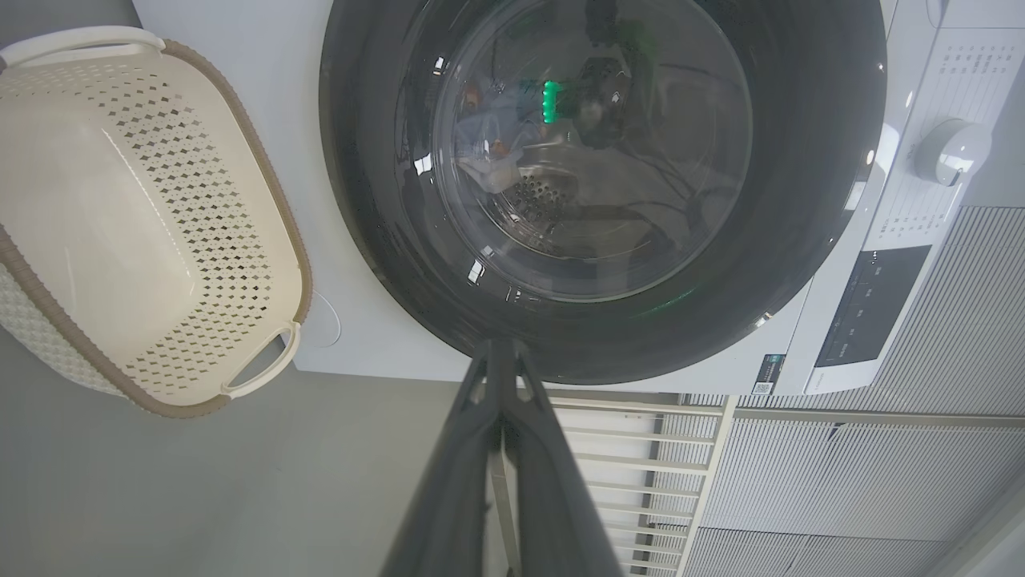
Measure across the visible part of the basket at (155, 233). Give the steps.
Actual size ≈ 28.9 cm
Edge pixels: (155, 37), (155, 412)
Apparent size = 412 - 37 = 375 px
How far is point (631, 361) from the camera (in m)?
0.405
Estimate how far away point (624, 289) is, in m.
0.400
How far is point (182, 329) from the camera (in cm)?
41.4
